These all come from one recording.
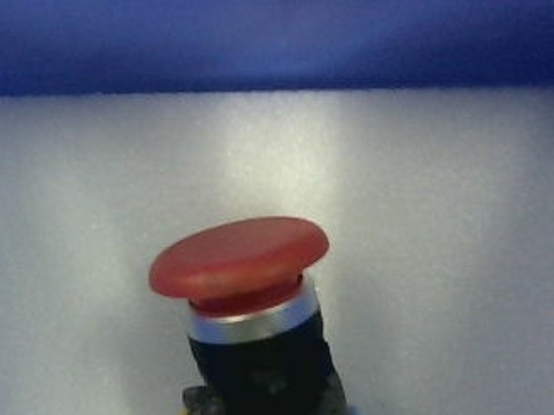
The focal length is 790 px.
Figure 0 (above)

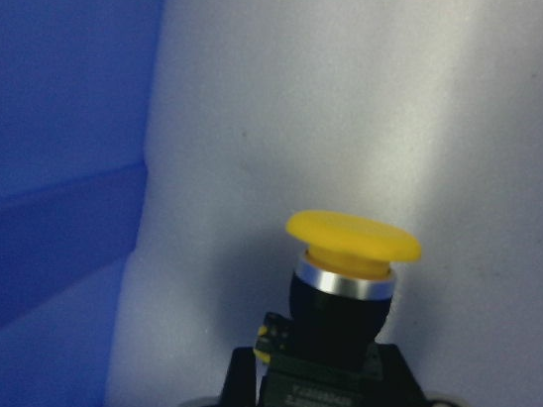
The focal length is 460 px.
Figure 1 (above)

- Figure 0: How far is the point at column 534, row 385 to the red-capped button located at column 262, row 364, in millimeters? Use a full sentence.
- Taking depth into account, the point at column 534, row 385 and the red-capped button located at column 262, row 364 are 79 mm apart.
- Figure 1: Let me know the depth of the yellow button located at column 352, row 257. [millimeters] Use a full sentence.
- The estimated depth of the yellow button located at column 352, row 257 from the camera is 129 mm.
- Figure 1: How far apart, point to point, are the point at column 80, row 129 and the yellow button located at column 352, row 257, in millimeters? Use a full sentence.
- Measured point to point, the point at column 80, row 129 and the yellow button located at column 352, row 257 are 92 mm apart.
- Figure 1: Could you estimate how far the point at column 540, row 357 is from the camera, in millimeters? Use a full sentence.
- The photo places the point at column 540, row 357 at a depth of 178 mm.
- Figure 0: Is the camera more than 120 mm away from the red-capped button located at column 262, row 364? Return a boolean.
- True
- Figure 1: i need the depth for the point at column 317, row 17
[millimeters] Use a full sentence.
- Seen from the camera, the point at column 317, row 17 lies at a depth of 170 mm.
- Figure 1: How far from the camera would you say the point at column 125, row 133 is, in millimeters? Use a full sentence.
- The camera sees the point at column 125, row 133 at a depth of 171 mm.
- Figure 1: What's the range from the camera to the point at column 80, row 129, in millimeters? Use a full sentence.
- The point at column 80, row 129 appears at a camera distance of 145 mm.
